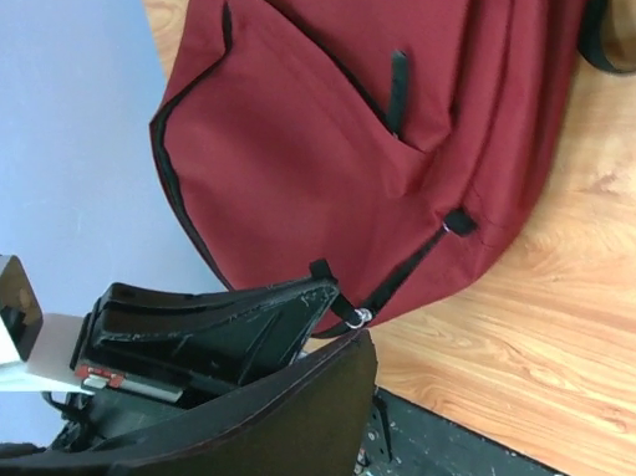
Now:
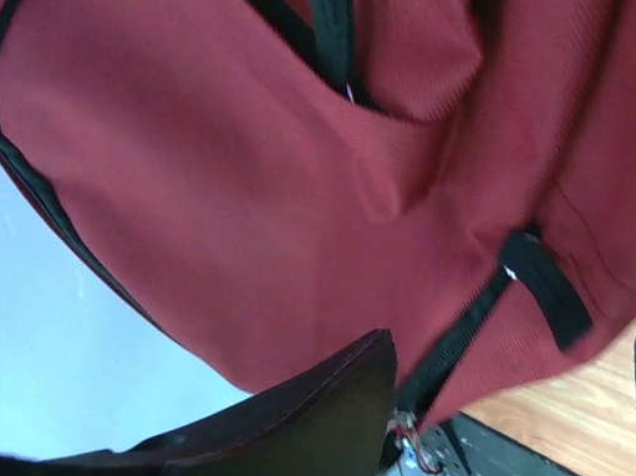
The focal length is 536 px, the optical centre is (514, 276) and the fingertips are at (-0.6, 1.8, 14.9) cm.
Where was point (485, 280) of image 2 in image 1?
[433, 234]
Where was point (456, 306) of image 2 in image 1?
[414, 247]
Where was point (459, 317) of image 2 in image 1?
[414, 253]
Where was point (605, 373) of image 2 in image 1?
[491, 325]
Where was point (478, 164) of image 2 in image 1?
[441, 176]
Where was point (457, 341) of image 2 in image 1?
[409, 267]
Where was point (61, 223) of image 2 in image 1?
[177, 201]
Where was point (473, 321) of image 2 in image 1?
[420, 255]
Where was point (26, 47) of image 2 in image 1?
[195, 104]
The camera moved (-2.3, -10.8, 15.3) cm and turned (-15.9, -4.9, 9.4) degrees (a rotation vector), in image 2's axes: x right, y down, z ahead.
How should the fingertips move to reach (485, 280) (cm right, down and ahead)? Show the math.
Match in image 1: (433, 234)
Lens distortion: small
Corrected for the turn = (433, 234) rotated by (15.9, 4.9, -9.4) degrees = (457, 90)
Shift in y = 90 - 280 = -190 px
Pixels from centre = 90 - 276 = -186 px
Depth = (focal length * move down - pixels from centre * move ahead) / shift = (536 * (-10.8) - (-186) * 15.3) / (-190) = (-5788.8 - (-2845.8)) / (-190) = -2943 / (-190) = 15.5 cm
Right of the camera = (x - centre x) * depth / focal length = (485 - 514) * 15.5 / 536 = -0.8 cm
Down from the camera = (y - centre y) * depth / focal length = (280 - 276) * 15.5 / 536 = 0.1 cm
From the fingertips = (right, down, depth) - fingertips = (-0.8, 0.1, 15.5) - (-0.6, 1.8, 14.9) = (-0.2, -1.7, 0.6) cm
Between the fingers? no
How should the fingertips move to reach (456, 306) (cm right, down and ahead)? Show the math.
Match in image 1: (414, 247)
Lens distortion: small
Corrected for the turn = (414, 247) rotated by (15.9, 4.9, -9.4) degrees = (441, 108)
Shift in y = 108 - 306 = -198 px
Pixels from centre = 108 - 276 = -168 px
Depth = (focal length * move down - pixels from centre * move ahead) / shift = (536 * (-10.8) - (-168) * 15.3) / (-198) = (-5788.8 - (-2570.4)) / (-198) = -3218.4 / (-198) = 16.3 cm
Right of the camera = (x - centre x) * depth / focal length = (456 - 514) * 16.3 / 536 = -1.8 cm
Down from the camera = (y - centre y) * depth / focal length = (306 - 276) * 16.3 / 536 = 0.9 cm
From the fingertips = (right, down, depth) - fingertips = (-1.8, 0.9, 16.3) - (-0.6, 1.8, 14.9) = (-1.2, -0.9, 1.4) cm
Between the fingers? no
